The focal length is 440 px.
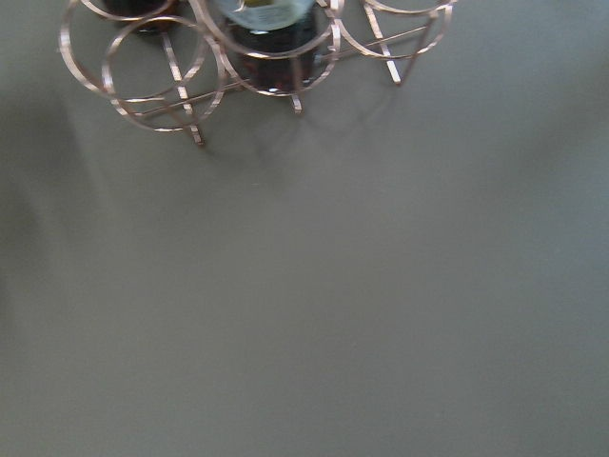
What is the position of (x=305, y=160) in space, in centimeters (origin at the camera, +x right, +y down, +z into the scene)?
(0.1, -5.9, 37.1)

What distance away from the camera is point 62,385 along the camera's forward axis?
35.5 cm

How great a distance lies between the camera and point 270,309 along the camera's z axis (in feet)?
1.186

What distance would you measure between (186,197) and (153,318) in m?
0.102

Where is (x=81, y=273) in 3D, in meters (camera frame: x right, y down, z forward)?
(-0.183, 0.035, 0.362)

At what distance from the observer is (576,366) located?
362 mm

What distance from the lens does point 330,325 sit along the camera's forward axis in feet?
1.185

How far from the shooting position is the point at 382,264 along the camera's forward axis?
366 millimetres

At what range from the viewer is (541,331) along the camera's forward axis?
364mm

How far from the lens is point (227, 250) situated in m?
0.364

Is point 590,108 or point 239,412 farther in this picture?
point 590,108

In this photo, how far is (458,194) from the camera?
0.371 m

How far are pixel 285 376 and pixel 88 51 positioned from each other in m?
0.319

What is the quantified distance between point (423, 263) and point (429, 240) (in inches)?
0.77

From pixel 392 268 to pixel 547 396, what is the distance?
0.163 meters

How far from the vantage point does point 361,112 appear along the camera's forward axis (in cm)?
37.5

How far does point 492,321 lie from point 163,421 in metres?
0.279

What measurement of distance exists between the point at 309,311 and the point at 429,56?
0.789 ft

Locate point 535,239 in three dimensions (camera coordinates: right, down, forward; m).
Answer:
(0.192, 0.007, 0.370)
